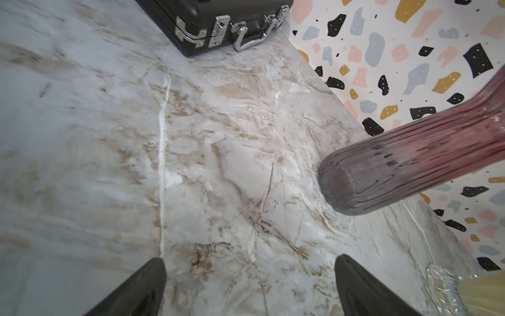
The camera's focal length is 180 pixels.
Up or down in my own frame, to aim at the black case at column 197, row 23?
(A) up
(B) down
(A) up
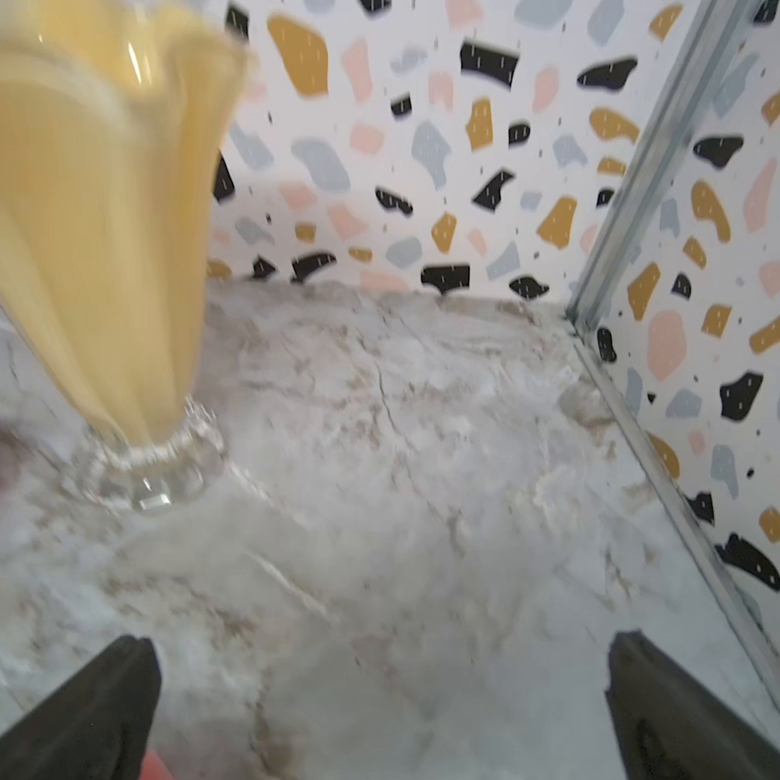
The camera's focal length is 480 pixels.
Up or down in my own frame, to aim at the creamy yellow vase at column 42, row 99?
(A) down
(B) up
(B) up
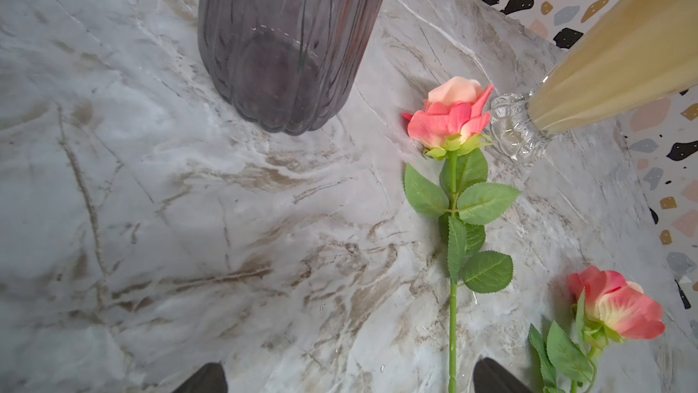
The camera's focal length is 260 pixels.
Up or down in my own frame, to aim at the ribbed purple vase at column 282, row 38?
(A) down
(B) up
(B) up
